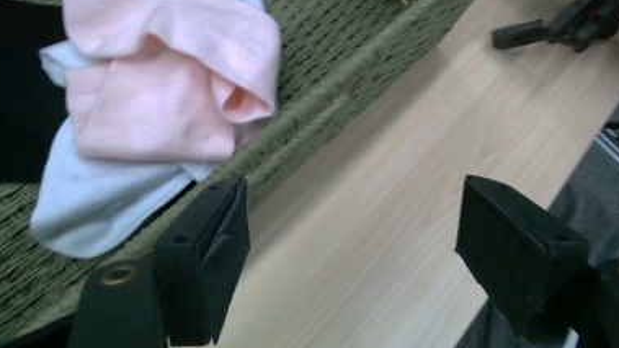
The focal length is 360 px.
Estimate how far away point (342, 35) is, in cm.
28.5
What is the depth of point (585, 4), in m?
0.28
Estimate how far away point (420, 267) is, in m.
0.26
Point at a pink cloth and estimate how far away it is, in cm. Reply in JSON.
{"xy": [169, 103], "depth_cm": 19.6}
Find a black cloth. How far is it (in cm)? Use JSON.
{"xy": [20, 115], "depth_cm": 20.1}
